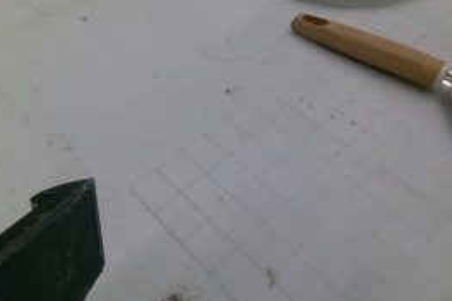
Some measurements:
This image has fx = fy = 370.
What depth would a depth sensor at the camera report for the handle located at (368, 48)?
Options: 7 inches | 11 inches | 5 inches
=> 11 inches
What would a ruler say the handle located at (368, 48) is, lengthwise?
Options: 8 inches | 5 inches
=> 5 inches
